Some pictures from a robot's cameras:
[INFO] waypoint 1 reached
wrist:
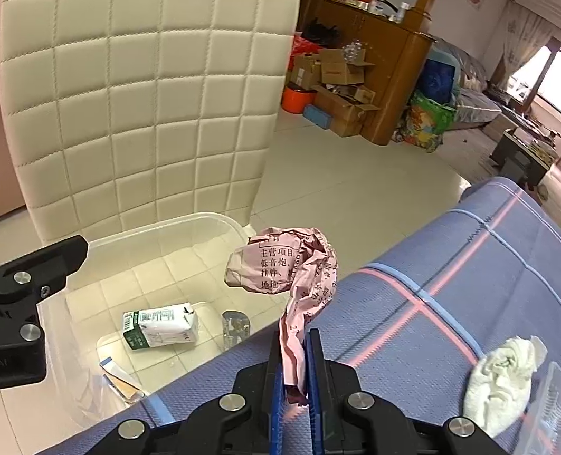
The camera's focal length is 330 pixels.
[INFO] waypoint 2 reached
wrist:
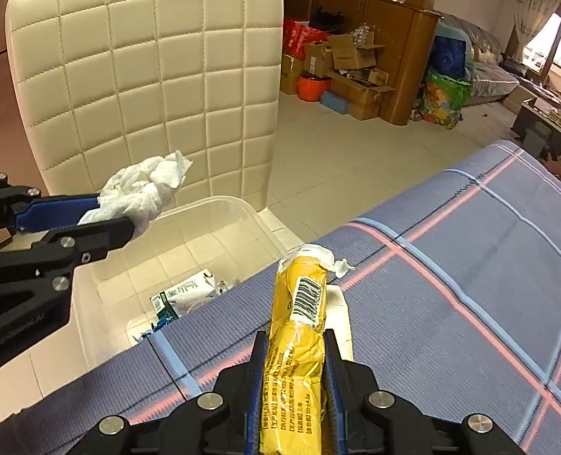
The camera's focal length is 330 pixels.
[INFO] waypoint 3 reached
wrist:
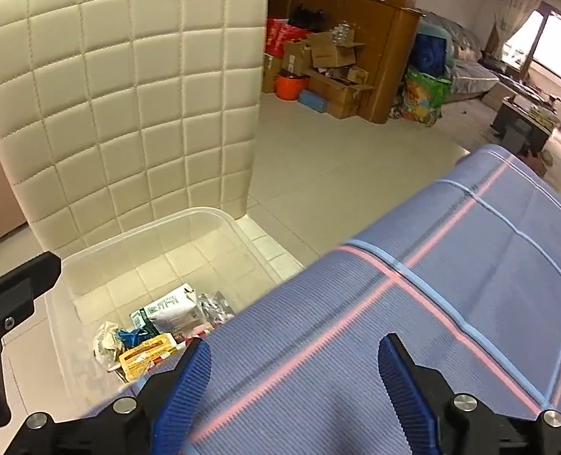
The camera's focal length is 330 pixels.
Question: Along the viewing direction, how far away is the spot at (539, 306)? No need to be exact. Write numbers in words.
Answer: twenty centimetres

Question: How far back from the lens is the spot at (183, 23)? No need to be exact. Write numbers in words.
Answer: thirty-five centimetres

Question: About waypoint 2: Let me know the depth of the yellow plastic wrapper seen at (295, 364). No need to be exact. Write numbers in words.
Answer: nine centimetres

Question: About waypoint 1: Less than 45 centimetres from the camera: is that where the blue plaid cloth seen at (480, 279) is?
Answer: yes

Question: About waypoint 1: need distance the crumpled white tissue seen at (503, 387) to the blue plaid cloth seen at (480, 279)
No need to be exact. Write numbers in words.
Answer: eleven centimetres

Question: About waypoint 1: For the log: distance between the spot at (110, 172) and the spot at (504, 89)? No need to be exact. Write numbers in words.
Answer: six hundred ten centimetres

